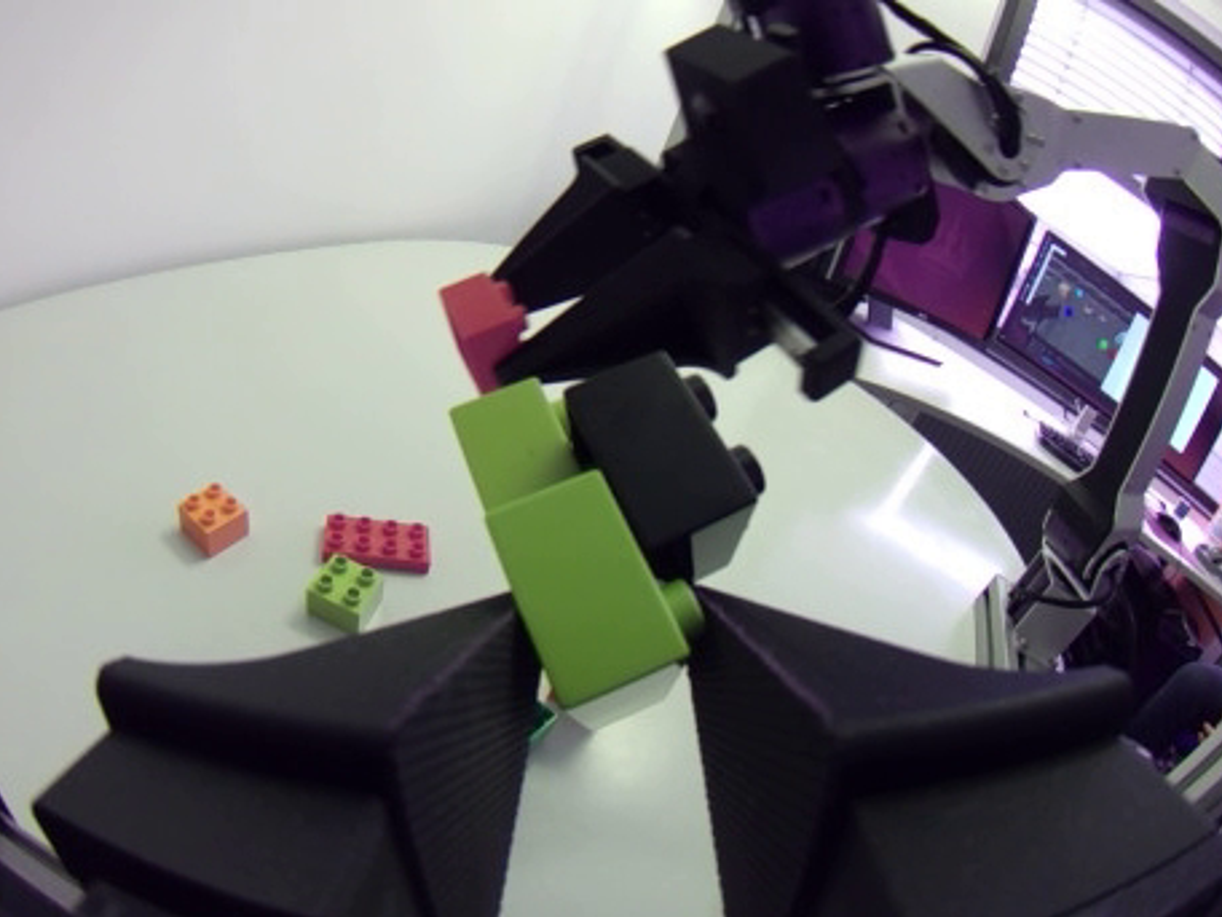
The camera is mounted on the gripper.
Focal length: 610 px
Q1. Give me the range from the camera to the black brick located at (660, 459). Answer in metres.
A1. roughly 0.099 m

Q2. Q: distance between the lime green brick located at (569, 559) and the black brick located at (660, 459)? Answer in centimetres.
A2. roughly 2.2 cm

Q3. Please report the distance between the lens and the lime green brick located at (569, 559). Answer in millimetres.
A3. roughly 89 mm

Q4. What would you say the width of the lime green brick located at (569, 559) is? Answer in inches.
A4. roughly 0.8 in

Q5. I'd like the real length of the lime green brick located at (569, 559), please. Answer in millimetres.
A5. roughly 32 mm

